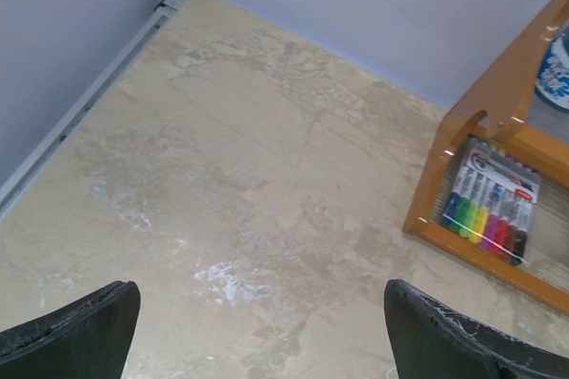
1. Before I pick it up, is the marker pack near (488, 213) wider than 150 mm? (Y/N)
N
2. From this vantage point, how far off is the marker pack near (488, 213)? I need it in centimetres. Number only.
45.7
